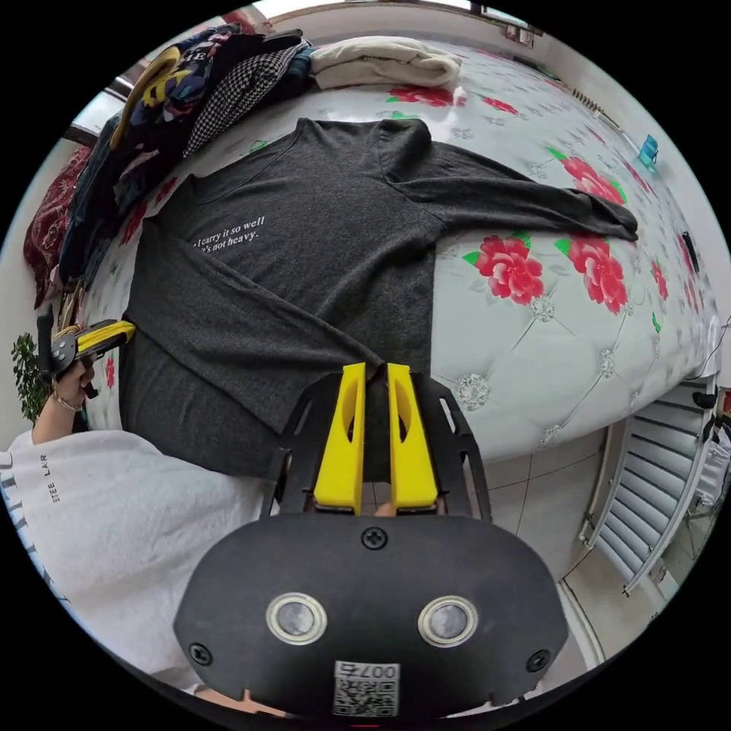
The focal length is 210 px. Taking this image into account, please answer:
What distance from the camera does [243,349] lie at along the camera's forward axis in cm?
18.4

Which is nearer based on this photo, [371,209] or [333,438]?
[333,438]

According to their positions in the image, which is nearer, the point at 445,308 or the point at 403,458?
the point at 403,458

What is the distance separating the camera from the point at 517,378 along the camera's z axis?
0.156m

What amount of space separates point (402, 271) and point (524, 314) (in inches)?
4.60

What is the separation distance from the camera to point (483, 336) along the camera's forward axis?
0.161m

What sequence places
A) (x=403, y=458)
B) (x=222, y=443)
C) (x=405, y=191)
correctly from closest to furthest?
(x=403, y=458)
(x=405, y=191)
(x=222, y=443)

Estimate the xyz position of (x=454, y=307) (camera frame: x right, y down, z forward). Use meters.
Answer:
(0.076, -0.053, 0.166)

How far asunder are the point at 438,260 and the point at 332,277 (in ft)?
0.313

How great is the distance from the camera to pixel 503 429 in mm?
158

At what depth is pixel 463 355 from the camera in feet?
0.535

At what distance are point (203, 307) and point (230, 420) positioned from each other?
0.129 metres

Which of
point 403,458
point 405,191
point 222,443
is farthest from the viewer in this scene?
point 222,443

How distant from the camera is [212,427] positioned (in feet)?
0.626

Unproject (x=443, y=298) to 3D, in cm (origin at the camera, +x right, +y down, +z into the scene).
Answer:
(6.8, -6.1, 16.7)

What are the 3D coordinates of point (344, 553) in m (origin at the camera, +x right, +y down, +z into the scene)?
(-0.005, 0.044, 0.040)

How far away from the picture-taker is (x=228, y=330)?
187mm

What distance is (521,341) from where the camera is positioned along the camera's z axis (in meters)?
0.156

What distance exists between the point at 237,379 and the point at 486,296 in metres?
0.241

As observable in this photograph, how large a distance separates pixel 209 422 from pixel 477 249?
319 mm

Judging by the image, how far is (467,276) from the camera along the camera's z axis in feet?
0.538

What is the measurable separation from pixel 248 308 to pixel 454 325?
189 millimetres

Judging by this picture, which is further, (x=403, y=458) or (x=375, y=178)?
(x=375, y=178)
